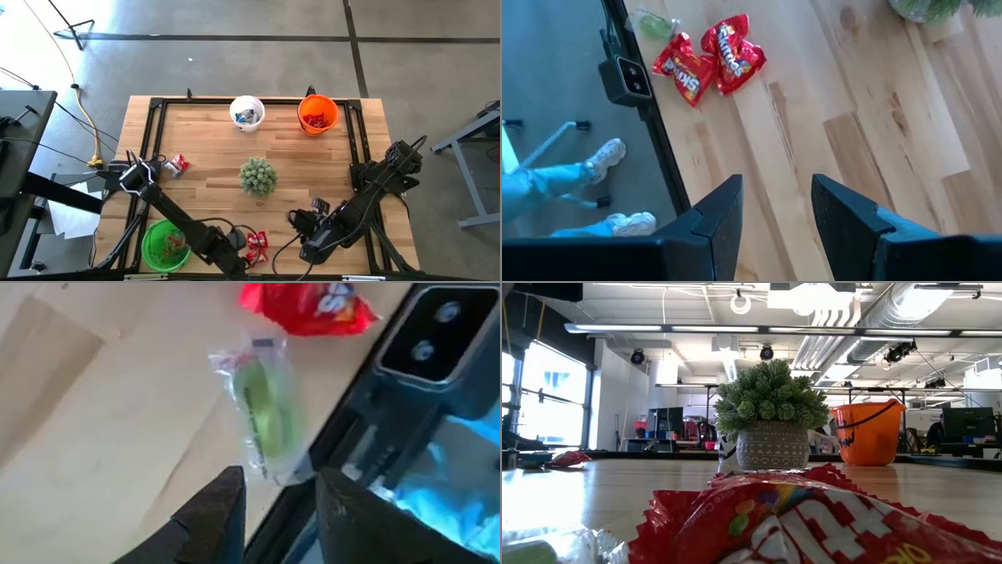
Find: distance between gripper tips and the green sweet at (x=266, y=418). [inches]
The green sweet at (x=266, y=418) lies roughly 3.1 in from the fingertips.
